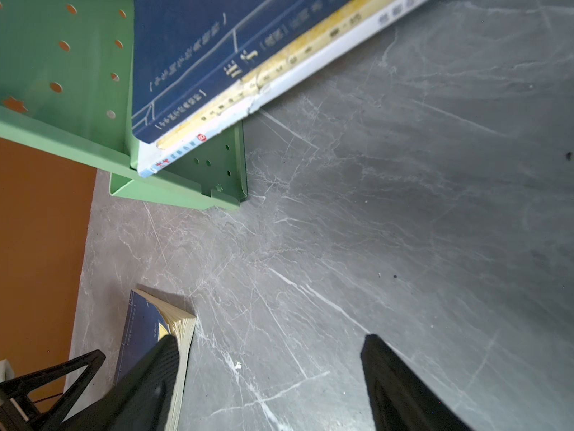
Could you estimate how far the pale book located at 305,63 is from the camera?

It's roughly 3.2 in from the lens.

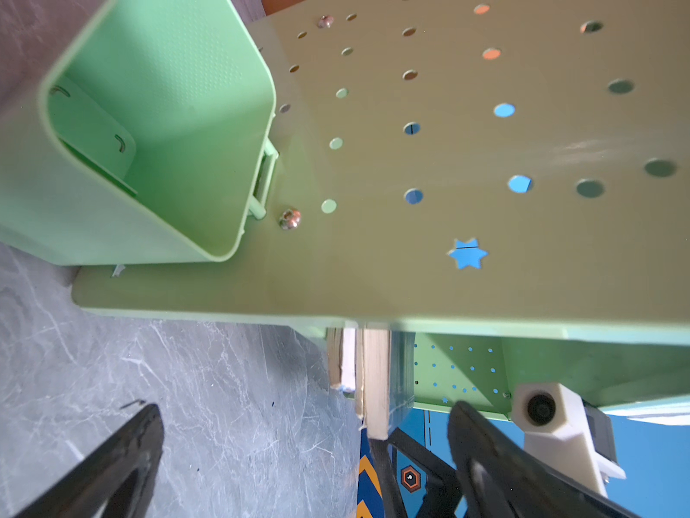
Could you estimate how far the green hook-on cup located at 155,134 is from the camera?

It's roughly 5.9 in from the lens.

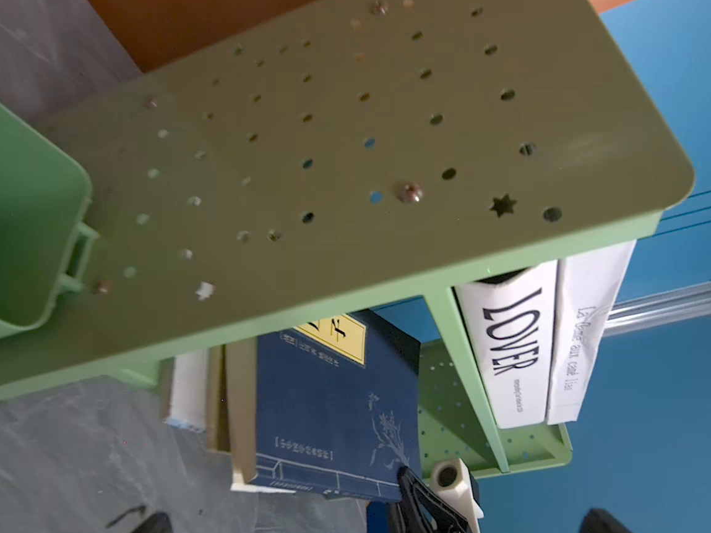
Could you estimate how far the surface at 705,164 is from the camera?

It's roughly 23.4 in from the lens.

